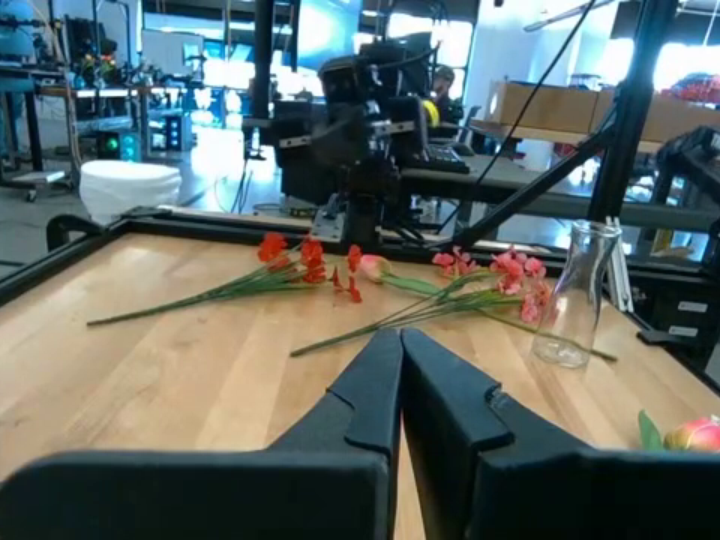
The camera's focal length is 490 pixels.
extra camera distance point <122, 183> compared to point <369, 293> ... 5.4 ft.
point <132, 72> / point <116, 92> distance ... 0.9 ft.
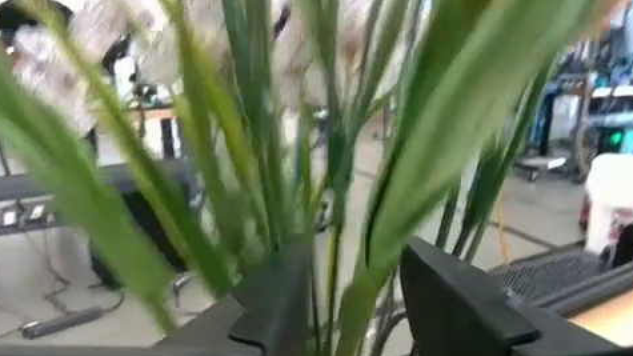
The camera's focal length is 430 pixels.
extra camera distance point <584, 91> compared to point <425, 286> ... 12.9 ft.
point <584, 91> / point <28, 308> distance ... 15.1 ft.
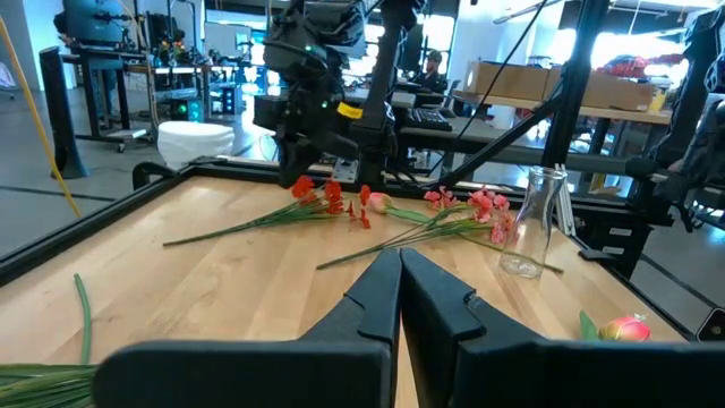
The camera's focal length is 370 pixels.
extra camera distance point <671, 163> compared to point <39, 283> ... 1.1 ft.
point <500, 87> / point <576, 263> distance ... 6.3 ft.
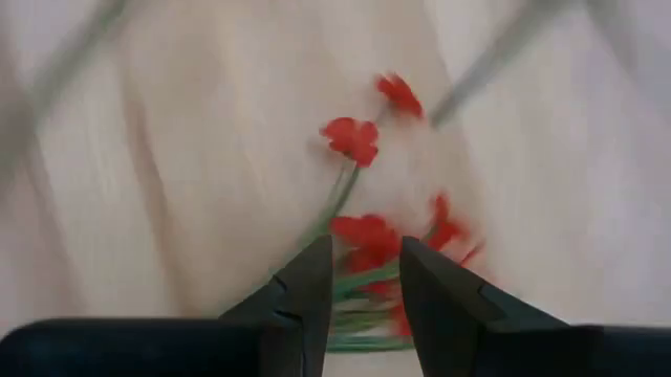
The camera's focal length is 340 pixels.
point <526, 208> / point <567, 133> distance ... 0.2 ft.
